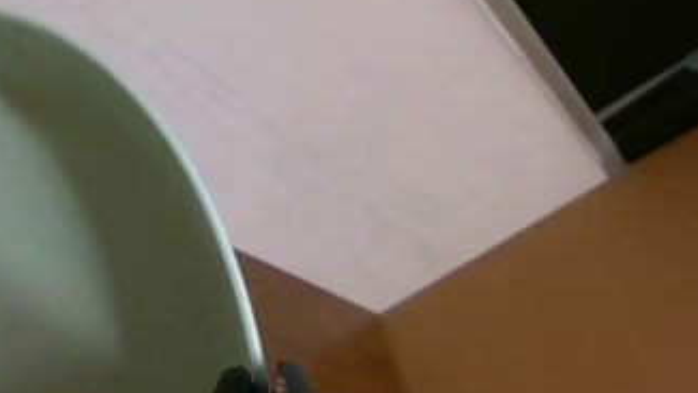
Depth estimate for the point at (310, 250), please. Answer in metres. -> 0.82
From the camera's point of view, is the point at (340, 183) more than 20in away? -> yes
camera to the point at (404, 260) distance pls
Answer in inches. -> 36
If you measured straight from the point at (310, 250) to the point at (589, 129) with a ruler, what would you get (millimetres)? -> 337
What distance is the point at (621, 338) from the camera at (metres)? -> 0.79
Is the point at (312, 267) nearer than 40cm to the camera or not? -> no
